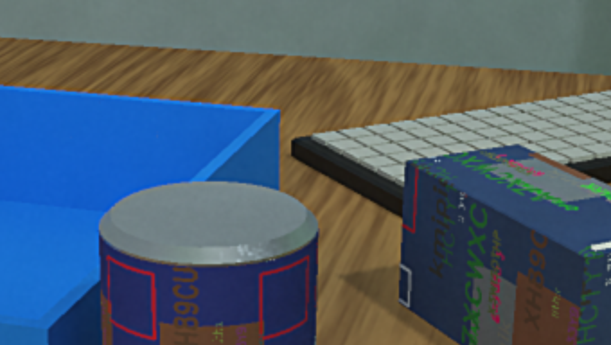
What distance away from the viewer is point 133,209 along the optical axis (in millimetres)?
484

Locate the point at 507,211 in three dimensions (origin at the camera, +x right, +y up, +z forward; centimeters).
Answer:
(8.4, -1.6, 60.3)

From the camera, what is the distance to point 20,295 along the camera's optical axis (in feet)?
2.238

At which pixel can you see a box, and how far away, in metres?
[554, 277], 0.575 metres

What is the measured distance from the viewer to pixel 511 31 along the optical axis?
2.940 m

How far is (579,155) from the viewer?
34.06 inches

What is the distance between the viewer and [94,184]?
794 millimetres

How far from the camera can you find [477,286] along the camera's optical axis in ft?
2.055

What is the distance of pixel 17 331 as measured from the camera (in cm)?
49.3

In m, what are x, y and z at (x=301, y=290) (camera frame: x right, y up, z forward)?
(-0.001, -0.039, 0.470)

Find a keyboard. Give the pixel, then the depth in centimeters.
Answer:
(557, 132), 91.1 centimeters

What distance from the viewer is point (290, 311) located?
0.467 m
